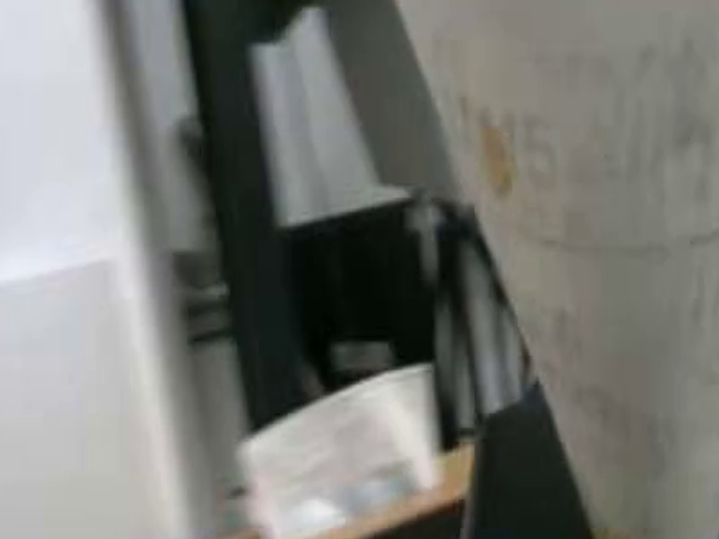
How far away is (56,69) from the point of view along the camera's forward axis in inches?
23.29

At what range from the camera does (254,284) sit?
75.8 centimetres

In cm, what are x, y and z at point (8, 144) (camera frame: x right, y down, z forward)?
(-20.5, -5.5, 59.0)

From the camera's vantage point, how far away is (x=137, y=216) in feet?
1.97

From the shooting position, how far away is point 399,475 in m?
0.58

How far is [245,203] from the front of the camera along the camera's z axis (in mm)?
752

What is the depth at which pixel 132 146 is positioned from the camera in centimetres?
60.5

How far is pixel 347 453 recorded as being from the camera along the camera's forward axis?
580 millimetres

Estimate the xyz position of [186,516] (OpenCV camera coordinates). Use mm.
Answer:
(-106, 120, 594)

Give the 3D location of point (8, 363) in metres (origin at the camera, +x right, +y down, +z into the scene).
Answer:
(-0.195, 0.042, 0.557)

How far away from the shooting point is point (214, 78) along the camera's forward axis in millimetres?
744

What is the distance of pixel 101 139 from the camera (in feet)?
1.96

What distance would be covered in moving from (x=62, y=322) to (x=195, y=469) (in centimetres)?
10.8
